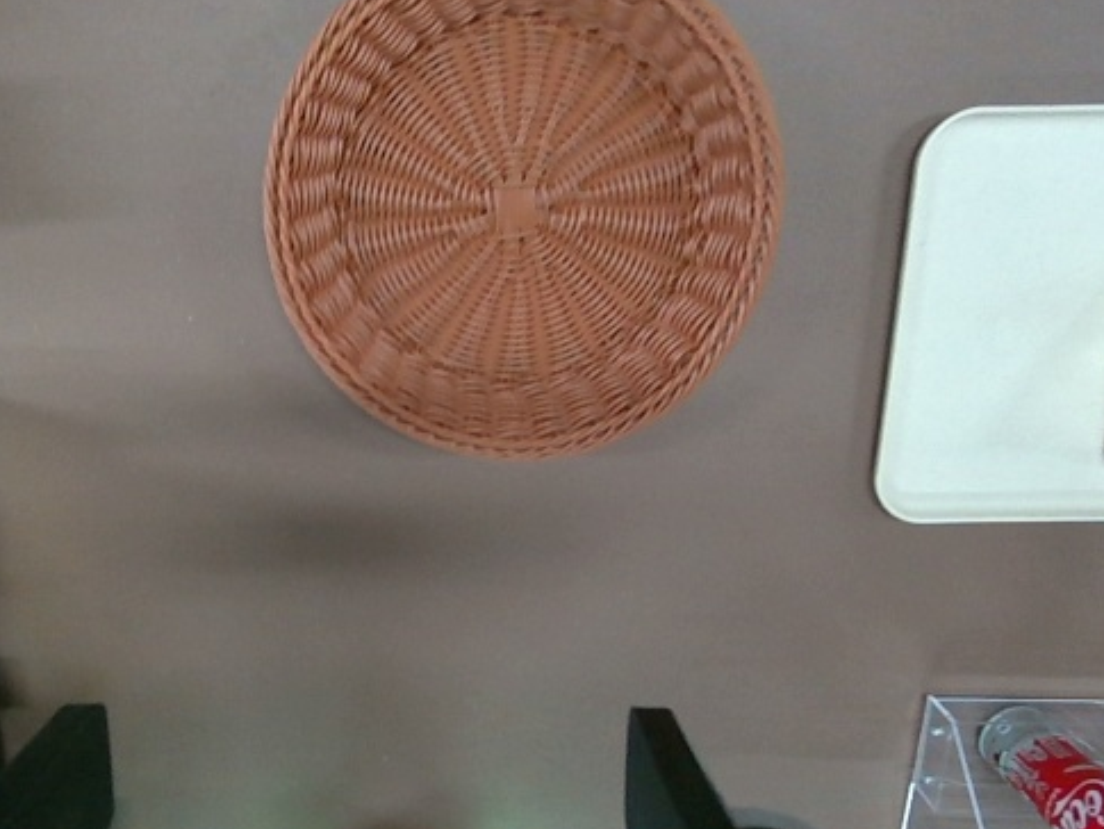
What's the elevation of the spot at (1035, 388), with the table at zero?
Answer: 0.0 cm
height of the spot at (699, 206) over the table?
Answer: 1.9 cm
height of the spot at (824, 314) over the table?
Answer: 0.0 cm
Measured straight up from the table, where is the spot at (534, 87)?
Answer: 1.5 cm
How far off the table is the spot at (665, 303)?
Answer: 1.8 cm
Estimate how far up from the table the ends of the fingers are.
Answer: 43.0 cm
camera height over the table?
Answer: 57.2 cm
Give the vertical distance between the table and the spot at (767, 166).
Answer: 5.8 cm
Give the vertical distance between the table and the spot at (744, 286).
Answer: 5.6 cm
